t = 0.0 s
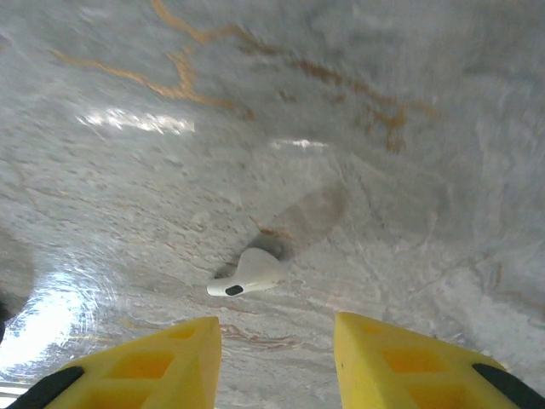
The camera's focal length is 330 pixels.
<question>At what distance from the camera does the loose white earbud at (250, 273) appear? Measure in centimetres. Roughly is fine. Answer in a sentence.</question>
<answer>The depth of the loose white earbud at (250, 273) is 11 cm.</answer>
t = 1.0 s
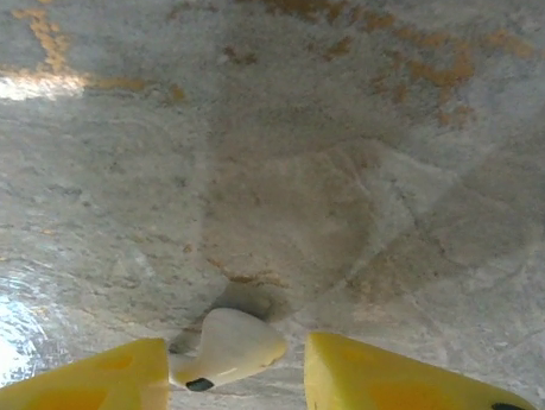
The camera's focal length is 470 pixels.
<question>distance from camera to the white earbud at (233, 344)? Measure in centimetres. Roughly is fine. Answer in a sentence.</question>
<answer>The estimated depth of the white earbud at (233, 344) from the camera is 9 cm.</answer>
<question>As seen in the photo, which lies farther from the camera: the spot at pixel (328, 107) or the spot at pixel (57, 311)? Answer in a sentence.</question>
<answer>Of the spot at pixel (328, 107) and the spot at pixel (57, 311), the camera is farther from the spot at pixel (57, 311).</answer>
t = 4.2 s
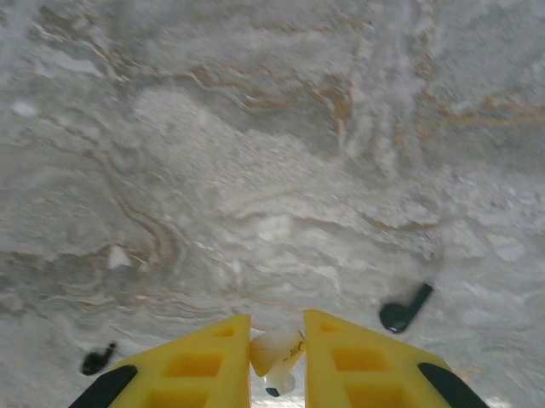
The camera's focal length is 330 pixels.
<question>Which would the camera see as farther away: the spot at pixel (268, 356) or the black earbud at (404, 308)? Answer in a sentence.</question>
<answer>Checking the spot at pixel (268, 356) against the black earbud at (404, 308), the farther from the camera turns out to be the black earbud at (404, 308).</answer>
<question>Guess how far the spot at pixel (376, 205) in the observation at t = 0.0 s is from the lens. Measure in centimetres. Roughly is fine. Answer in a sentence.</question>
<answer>The spot at pixel (376, 205) in the observation at t = 0.0 s appears at a camera distance of 10 cm.</answer>
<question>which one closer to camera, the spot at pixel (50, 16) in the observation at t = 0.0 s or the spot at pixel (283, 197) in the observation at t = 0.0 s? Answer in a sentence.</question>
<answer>Looking at the spot at pixel (50, 16) in the observation at t = 0.0 s and the spot at pixel (283, 197) in the observation at t = 0.0 s, the camera sits closer to the spot at pixel (50, 16) in the observation at t = 0.0 s.</answer>
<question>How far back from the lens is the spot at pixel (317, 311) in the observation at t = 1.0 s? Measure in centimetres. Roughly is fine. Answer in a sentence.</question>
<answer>From where the picture was taken, the spot at pixel (317, 311) in the observation at t = 1.0 s is about 10 cm away.</answer>
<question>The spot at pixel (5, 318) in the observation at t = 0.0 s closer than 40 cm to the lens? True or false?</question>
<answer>true</answer>
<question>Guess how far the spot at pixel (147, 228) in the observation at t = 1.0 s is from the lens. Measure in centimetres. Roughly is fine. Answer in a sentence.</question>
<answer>The range from the camera to the spot at pixel (147, 228) in the observation at t = 1.0 s is 8 cm.</answer>
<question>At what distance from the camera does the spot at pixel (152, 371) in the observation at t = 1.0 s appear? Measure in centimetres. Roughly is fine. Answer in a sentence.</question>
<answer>The depth of the spot at pixel (152, 371) in the observation at t = 1.0 s is 8 cm.</answer>
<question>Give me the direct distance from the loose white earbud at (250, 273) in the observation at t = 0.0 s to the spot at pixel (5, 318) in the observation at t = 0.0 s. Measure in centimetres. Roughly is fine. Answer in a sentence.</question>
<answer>The actual distance between the loose white earbud at (250, 273) in the observation at t = 0.0 s and the spot at pixel (5, 318) in the observation at t = 0.0 s is close to 13 cm.</answer>
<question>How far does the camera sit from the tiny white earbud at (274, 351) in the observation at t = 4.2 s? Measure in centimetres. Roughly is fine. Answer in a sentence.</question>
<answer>The depth of the tiny white earbud at (274, 351) in the observation at t = 4.2 s is 9 cm.</answer>
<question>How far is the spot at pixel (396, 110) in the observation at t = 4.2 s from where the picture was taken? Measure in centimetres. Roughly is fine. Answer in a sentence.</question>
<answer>The range from the camera to the spot at pixel (396, 110) in the observation at t = 4.2 s is 19 cm.</answer>
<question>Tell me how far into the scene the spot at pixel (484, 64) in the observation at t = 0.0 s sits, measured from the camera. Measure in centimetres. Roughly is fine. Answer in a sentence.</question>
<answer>Seen from the camera, the spot at pixel (484, 64) in the observation at t = 0.0 s lies at a depth of 7 cm.</answer>
